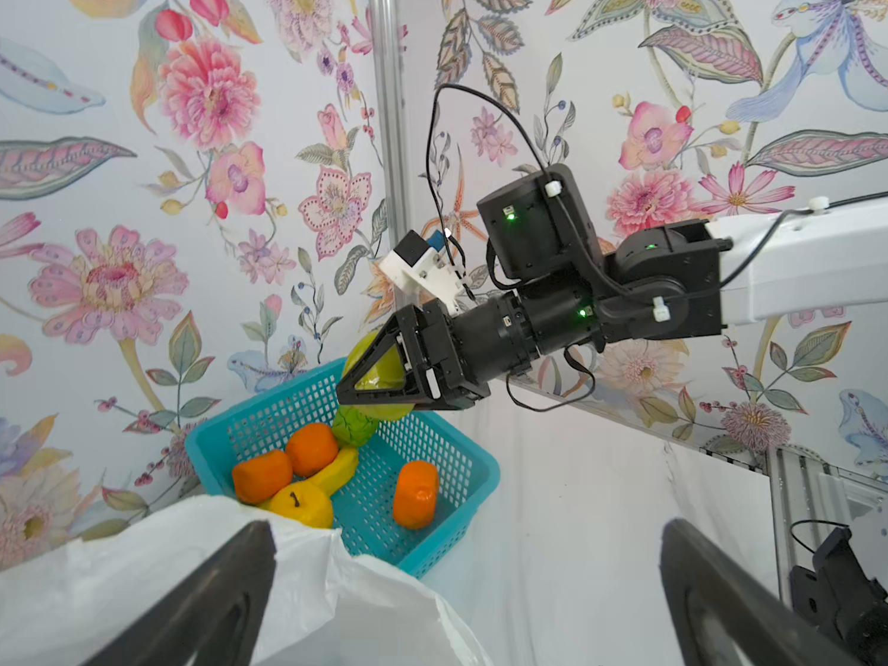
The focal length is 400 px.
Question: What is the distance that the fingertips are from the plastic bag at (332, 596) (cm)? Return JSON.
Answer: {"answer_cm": 19.0}

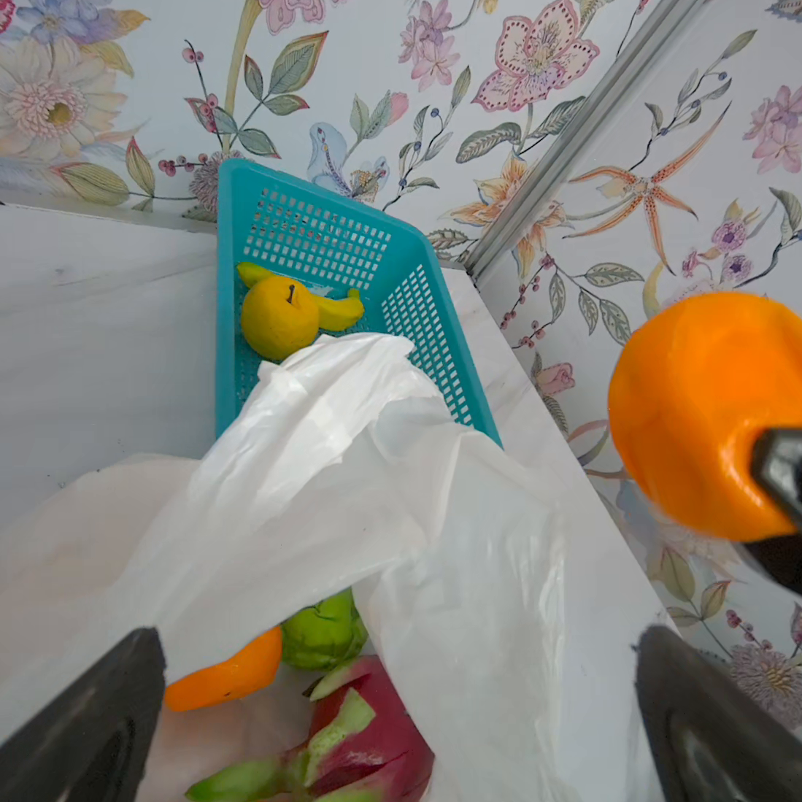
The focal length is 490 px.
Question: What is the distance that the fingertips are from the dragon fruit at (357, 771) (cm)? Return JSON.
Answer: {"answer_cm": 23.9}

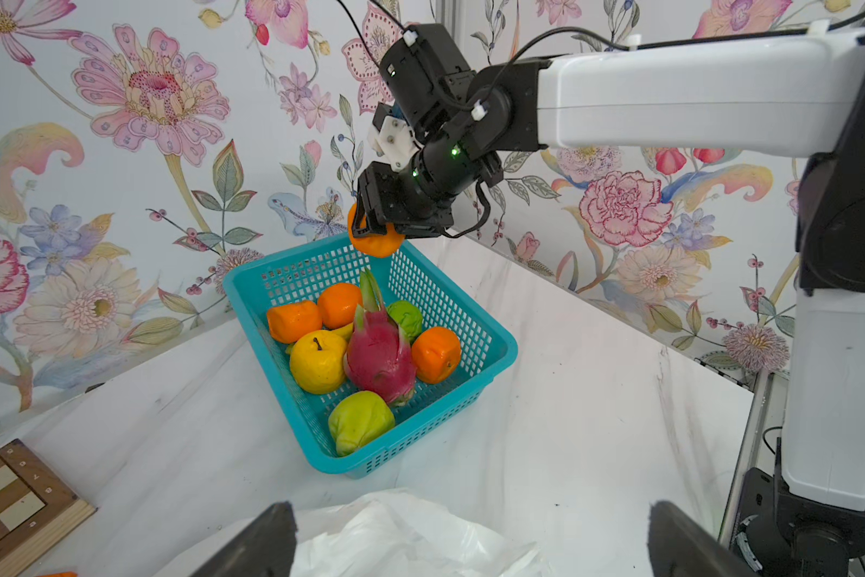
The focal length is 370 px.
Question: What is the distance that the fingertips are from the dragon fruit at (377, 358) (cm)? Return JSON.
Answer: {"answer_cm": 37.3}

